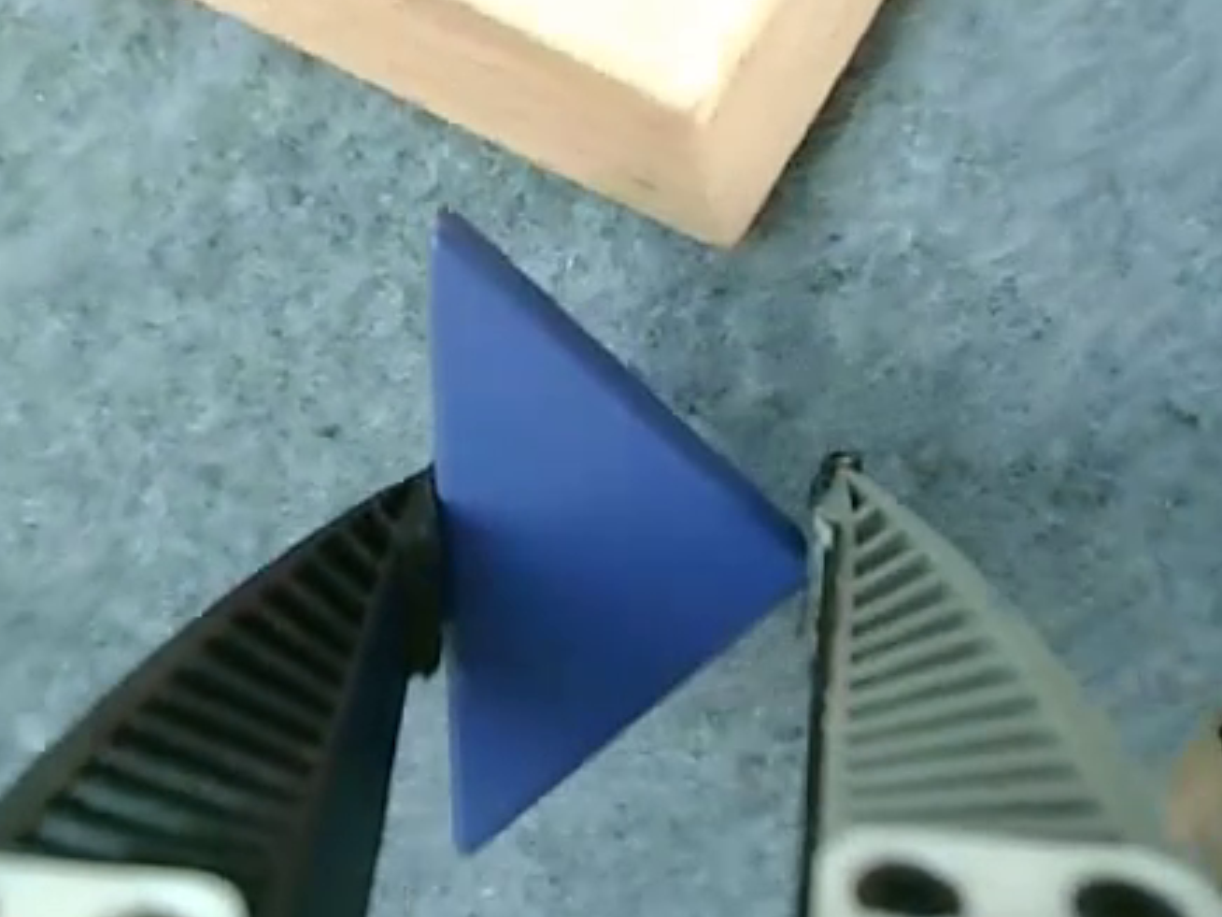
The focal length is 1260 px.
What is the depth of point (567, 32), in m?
0.13
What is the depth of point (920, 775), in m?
0.08
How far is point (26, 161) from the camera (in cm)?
14.1
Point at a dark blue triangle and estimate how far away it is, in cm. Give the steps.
Position in the image: (609, 548)
Edge pixels: (447, 533), (780, 516)
Apparent size = √((780 − 447)² + (533 − 516)²) = 333 px
Physical size ≈ 3.2 cm
Depth = focal length × physical size / apparent size = 1260 × 3.2 / 333 = 12.1 cm
